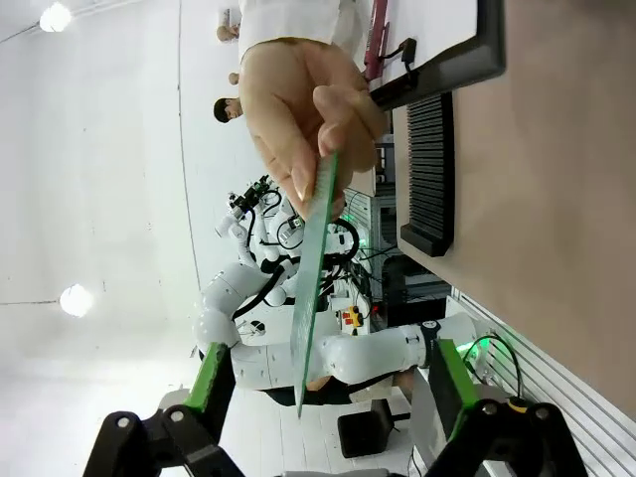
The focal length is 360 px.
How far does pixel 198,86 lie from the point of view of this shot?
Roughly 434.8 centimeters from the viewpoint.
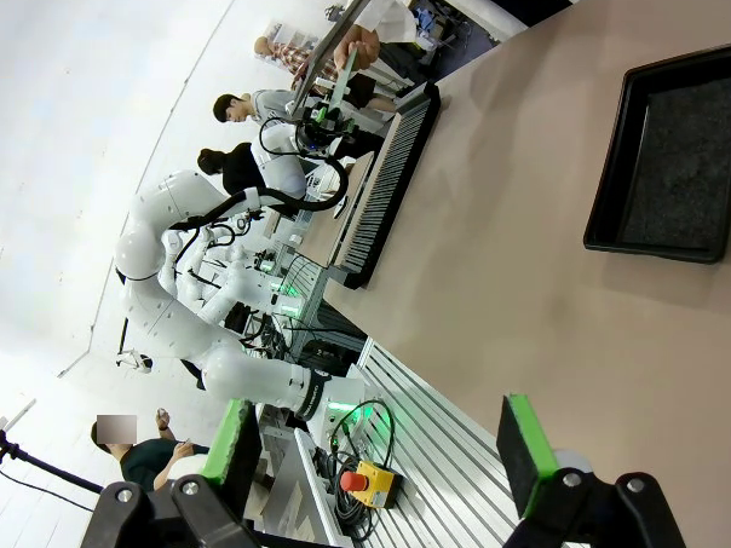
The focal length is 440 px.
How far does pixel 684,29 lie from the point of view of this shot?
Roughly 30.7 centimeters from the viewpoint.
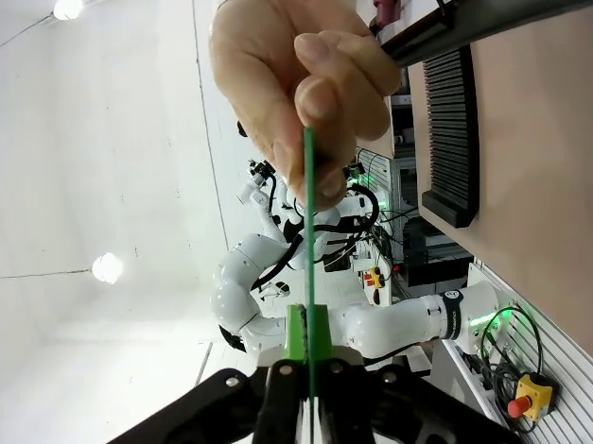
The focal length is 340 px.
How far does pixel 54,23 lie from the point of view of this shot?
Roughly 367.9 centimeters from the viewpoint.
